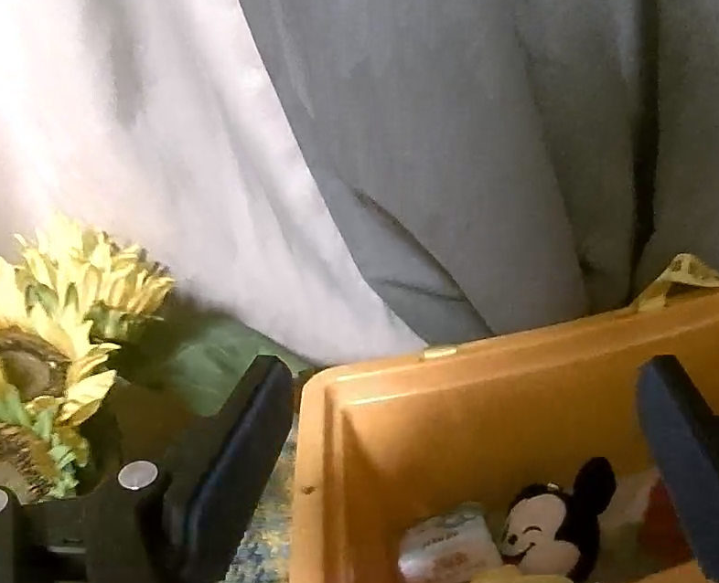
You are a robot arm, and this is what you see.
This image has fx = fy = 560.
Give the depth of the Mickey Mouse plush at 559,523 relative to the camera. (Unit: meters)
Approximately 0.275 metres.

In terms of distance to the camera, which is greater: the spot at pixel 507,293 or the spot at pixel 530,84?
Looks like the spot at pixel 507,293.

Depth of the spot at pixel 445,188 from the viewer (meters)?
0.302 metres or so.

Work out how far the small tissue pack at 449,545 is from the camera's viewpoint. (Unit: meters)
0.280 metres from the camera.

